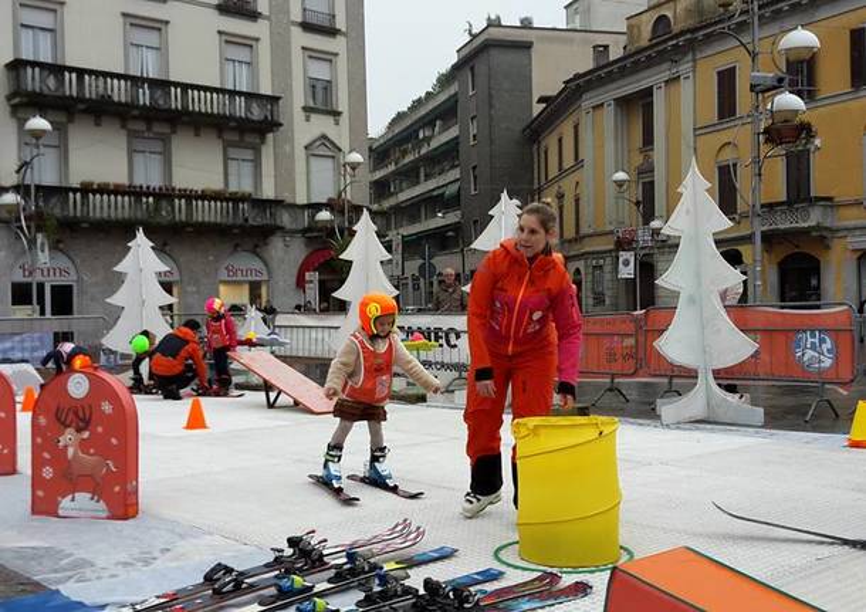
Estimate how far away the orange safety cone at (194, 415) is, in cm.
1089.1
